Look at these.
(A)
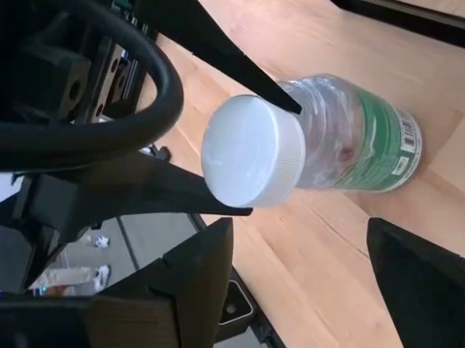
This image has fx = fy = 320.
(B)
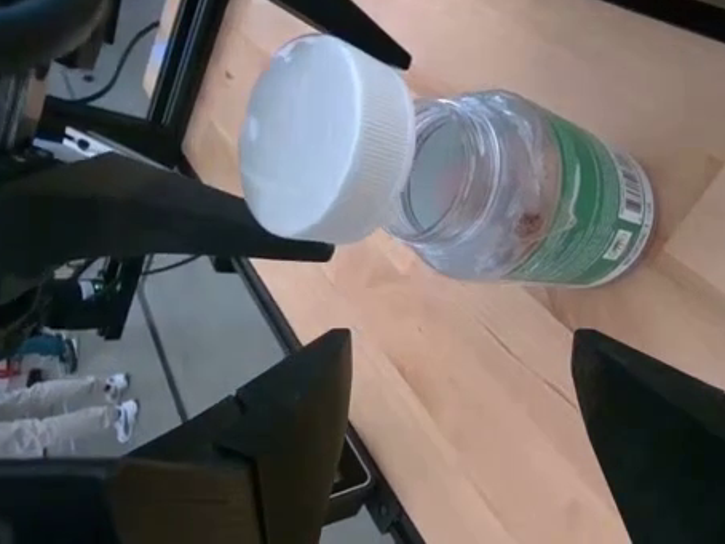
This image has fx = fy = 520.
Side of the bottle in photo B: right.
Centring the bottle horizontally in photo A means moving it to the left.
